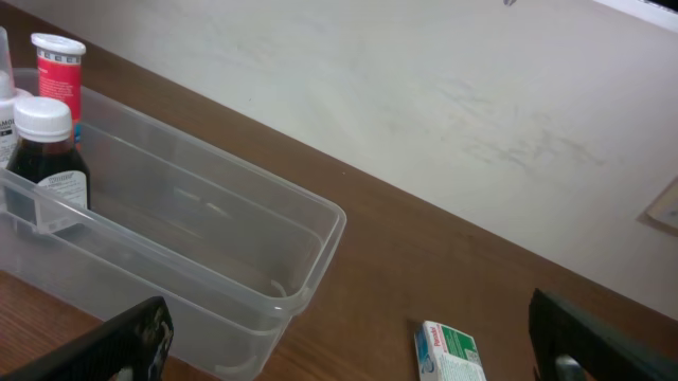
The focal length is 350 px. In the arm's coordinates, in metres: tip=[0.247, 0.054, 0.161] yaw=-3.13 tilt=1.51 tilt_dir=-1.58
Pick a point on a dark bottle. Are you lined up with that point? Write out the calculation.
Dark bottle: pixel (46, 160)
Spot straight below the gripper: below the image
Offset right in the image ≈ -0.192 m
Offset up in the image ≈ 0.160 m
Image right, in the arm's axes = (cos(yaw), sin(yaw)) = (cos(-3.13), sin(-3.13)) = (-1.000, -0.012)
Image up, in the arm's axes = (-sin(yaw), cos(yaw)) = (0.012, -1.000)
Move = offset right * image right + offset up * image up = -0.192 * (-1.000, -0.012) + 0.160 * (0.012, -1.000) = (0.194, -0.158) m
New position = tip + move = (0.247, 0.054) + (0.194, -0.158) = (0.441, -0.104) m
Distance to move = sqrt(0.194^2 + (-0.158)^2) = 0.250 m
Lined up (within 0.02 m)? 0.250 >= 0.02, so no
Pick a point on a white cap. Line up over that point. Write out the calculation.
White cap: pixel (43, 122)
Spot straight below the gripper: below the image
Offset right in the image ≈ -0.197 m
Offset up in the image ≈ 0.167 m
Image right, in the arm's axes = (cos(yaw), sin(yaw)) = (cos(-3.13), sin(-3.13)) = (-1.000, -0.012)
Image up, in the arm's axes = (-sin(yaw), cos(yaw)) = (0.012, -1.000)
Move = offset right * image right + offset up * image up = -0.197 * (-1.000, -0.012) + 0.167 * (0.012, -1.000) = (0.199, -0.165) m
New position = tip + move = (0.247, 0.054) + (0.199, -0.165) = (0.446, -0.111) m
Distance to move = sqrt(0.199^2 + (-0.165)^2) = 0.259 m
Lined up already (within 0.02 m)? 0.259 >= 0.02, so no
